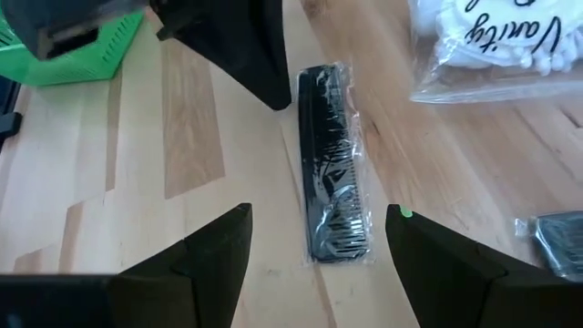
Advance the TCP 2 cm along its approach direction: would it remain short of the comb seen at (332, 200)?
yes

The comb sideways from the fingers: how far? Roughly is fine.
Looks like 1 cm to the right.

